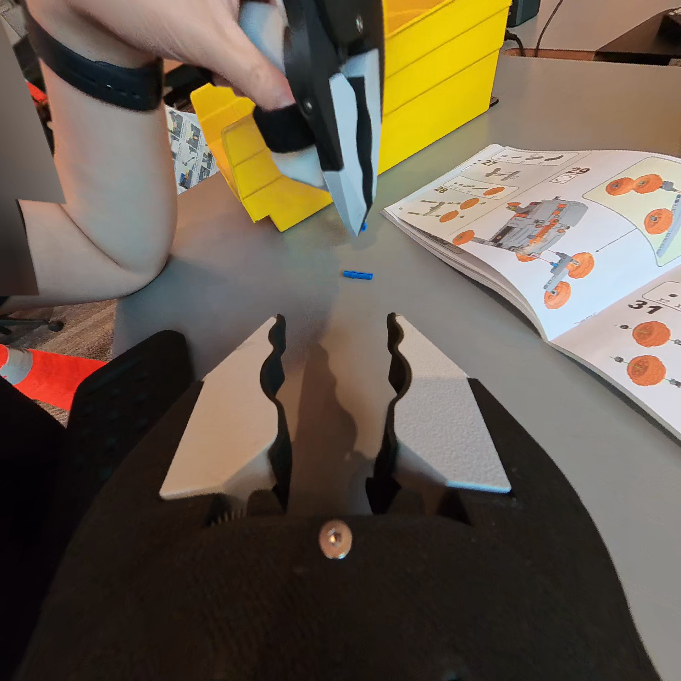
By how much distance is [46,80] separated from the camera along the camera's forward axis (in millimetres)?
168

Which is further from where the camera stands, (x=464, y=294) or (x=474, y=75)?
(x=474, y=75)

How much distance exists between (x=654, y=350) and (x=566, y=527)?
0.133 meters

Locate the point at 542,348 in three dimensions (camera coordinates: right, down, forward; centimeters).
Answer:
(11.1, 0.5, 15.8)

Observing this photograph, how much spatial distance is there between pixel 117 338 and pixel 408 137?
0.359 meters

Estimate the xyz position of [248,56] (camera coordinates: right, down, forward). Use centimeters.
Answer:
(-4.6, -14.1, 14.2)

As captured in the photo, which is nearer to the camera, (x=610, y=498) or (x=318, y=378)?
(x=610, y=498)

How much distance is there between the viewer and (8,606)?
135 mm

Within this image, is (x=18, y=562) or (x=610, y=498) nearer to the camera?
(x=610, y=498)

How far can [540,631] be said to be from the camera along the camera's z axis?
0.040 m

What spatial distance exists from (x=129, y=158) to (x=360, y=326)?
0.212 metres

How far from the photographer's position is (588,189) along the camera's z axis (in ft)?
0.580

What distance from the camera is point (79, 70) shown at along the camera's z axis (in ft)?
0.518

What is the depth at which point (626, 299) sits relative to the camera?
0.509 feet

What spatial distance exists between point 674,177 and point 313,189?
254 mm

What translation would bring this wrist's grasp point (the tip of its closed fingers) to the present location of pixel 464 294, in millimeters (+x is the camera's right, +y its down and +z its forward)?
(85, -18, 40)

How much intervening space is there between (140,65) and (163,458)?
0.224m

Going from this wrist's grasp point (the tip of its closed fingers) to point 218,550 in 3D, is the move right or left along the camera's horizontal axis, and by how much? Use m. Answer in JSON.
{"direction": "left", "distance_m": 0.019}

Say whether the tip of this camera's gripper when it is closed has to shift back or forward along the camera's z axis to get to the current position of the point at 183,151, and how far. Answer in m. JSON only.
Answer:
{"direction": "forward", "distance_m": 1.020}

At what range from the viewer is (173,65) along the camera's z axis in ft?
3.460

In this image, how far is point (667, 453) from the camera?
11.9cm

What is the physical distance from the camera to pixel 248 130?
0.733 feet

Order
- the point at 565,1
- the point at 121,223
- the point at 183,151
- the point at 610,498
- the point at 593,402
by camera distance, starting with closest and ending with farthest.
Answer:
the point at 610,498, the point at 593,402, the point at 121,223, the point at 565,1, the point at 183,151

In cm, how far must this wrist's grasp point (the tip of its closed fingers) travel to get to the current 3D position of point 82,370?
122.8

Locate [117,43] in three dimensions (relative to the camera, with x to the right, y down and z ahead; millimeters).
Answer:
(-120, -160, 154)

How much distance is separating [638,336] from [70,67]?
329mm

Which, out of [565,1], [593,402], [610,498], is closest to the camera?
[610,498]
